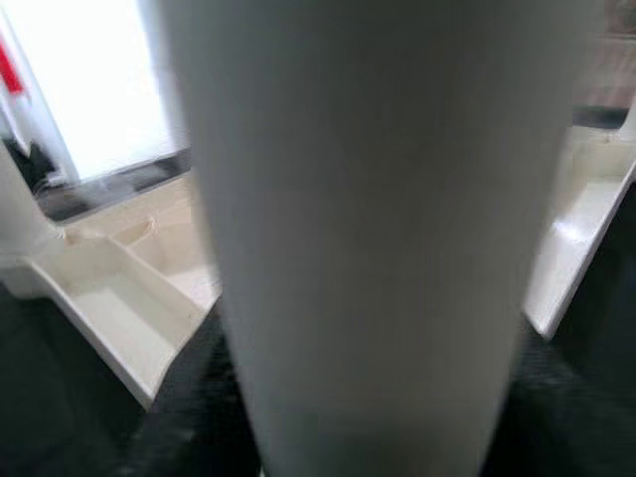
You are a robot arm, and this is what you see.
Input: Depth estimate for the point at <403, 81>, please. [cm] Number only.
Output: 3.9
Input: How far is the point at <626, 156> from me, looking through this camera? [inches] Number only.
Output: 14.1
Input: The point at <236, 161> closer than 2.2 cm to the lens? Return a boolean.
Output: false
